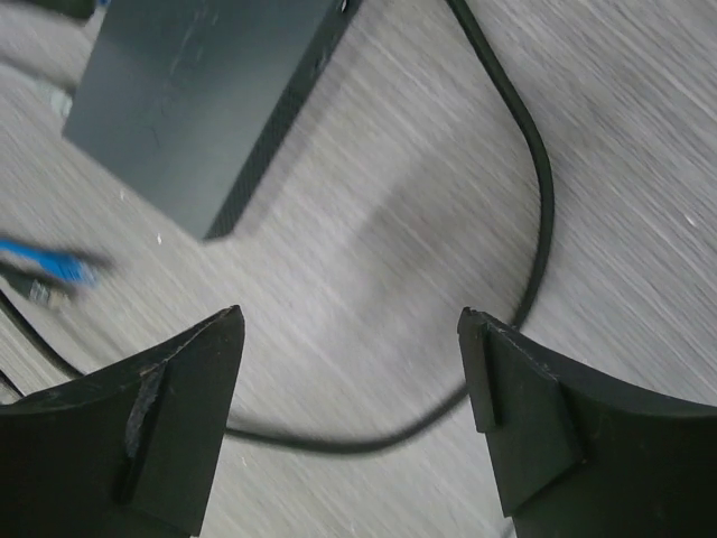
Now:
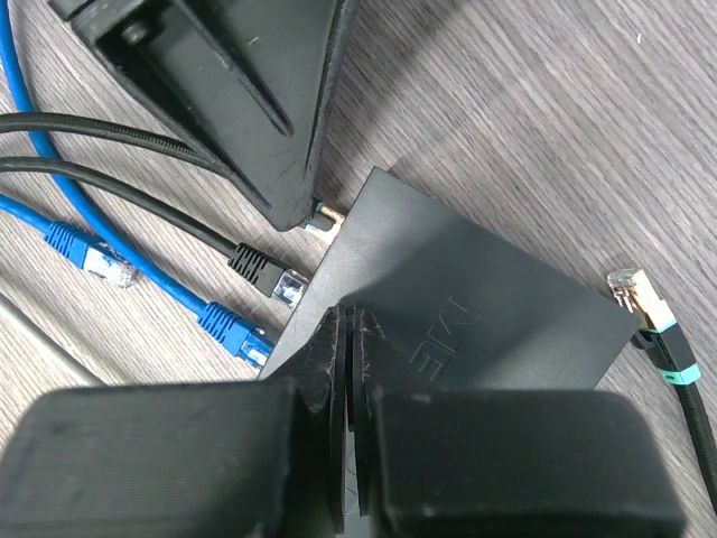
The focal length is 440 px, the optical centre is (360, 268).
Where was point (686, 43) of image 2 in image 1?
out of view
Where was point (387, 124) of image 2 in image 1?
out of view
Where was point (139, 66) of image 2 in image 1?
moved
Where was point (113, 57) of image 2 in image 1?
moved
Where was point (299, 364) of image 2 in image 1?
on the gripper
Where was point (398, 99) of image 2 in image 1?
out of view
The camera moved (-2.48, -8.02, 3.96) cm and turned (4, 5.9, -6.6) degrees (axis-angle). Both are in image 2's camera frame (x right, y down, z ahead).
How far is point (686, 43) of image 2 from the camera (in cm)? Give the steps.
In image 1: out of view, so can't triangulate
Estimated depth ≈ 14.7 cm
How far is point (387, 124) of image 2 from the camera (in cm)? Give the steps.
In image 1: out of view, so can't triangulate
Estimated depth ≈ 16.8 cm
